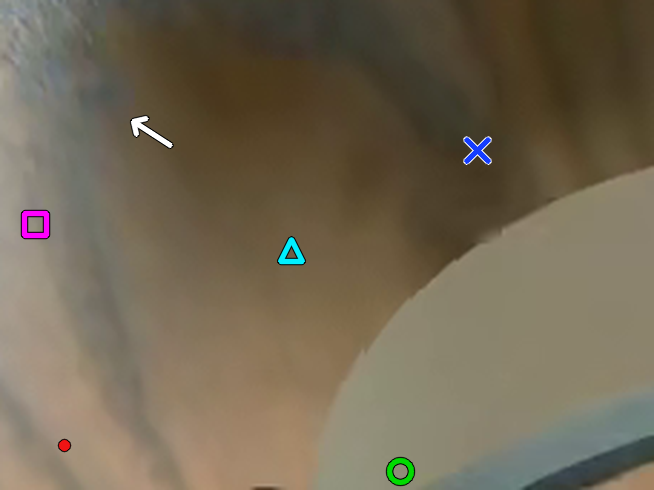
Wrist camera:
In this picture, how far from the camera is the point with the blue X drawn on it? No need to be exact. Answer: I'd estimate 134 mm.
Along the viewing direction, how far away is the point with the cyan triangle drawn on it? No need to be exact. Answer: Roughly 134 mm.
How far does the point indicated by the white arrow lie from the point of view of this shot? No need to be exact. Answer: About 118 mm from the camera.
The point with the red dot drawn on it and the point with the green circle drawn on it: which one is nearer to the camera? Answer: It's the point with the green circle drawn on it.
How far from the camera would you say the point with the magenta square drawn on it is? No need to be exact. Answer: Its depth is about 121 mm.
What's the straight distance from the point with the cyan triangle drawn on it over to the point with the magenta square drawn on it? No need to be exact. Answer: ~35 mm
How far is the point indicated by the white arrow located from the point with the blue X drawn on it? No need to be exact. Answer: Approximately 49 mm.
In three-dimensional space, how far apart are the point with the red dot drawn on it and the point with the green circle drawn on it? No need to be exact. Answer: It's about 86 mm.
